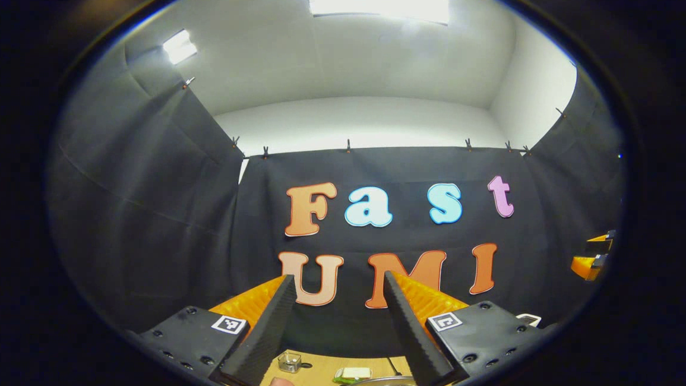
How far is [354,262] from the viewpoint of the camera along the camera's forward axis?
62.1 centimetres

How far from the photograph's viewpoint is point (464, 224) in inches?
24.06

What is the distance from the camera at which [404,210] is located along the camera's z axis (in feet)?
2.23

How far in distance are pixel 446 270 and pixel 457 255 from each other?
76 mm

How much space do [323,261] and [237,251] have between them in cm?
35.5

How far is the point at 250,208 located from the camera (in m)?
0.72

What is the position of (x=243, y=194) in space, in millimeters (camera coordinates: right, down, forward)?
(-430, 10, 740)

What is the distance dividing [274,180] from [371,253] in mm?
509

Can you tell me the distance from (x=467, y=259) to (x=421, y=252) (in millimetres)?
193

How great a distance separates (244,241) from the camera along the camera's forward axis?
2.206 ft

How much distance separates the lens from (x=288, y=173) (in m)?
0.78

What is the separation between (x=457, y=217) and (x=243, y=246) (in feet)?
2.78

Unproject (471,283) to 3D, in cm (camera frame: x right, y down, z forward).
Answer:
(48.1, 38.2, 50.4)

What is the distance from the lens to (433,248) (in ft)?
1.95

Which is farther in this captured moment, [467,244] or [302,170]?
[302,170]

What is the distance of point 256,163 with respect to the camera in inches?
30.74

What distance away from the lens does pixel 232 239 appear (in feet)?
2.18

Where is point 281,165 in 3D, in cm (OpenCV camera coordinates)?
(-26.6, -13.3, 79.0)

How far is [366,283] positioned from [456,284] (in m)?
0.33
